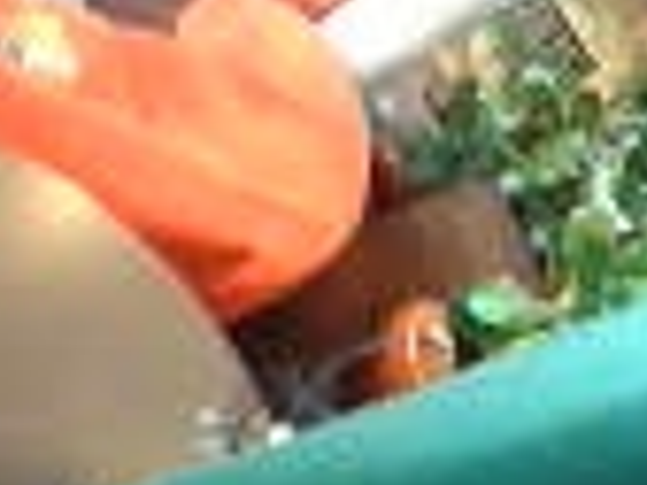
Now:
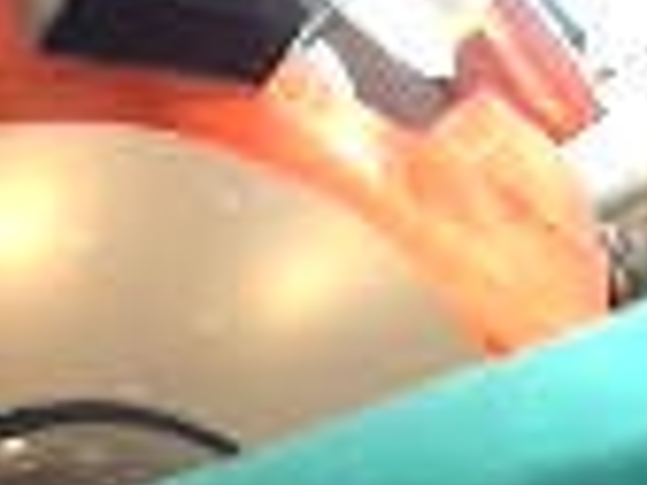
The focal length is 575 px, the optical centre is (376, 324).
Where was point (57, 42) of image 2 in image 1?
out of view
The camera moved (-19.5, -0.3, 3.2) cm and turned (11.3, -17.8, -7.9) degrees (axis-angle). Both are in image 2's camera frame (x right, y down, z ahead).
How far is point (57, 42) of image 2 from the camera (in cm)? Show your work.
In image 1: out of view, so can't triangulate
Estimated depth ~ 57.0 cm
